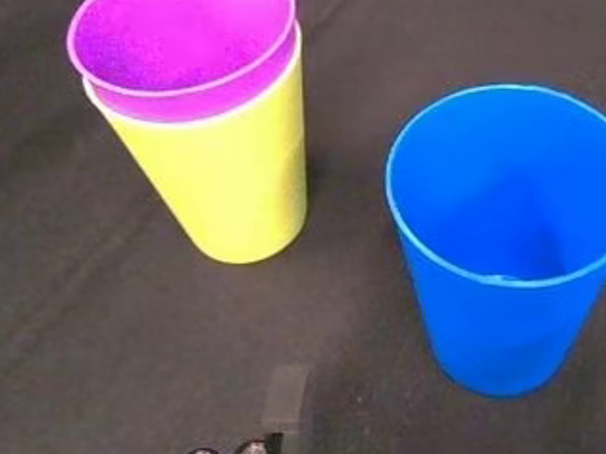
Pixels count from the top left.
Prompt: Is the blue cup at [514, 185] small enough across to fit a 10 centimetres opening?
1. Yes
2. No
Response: 1.

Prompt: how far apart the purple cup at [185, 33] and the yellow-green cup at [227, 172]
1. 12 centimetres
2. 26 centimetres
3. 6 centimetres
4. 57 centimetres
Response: 3.

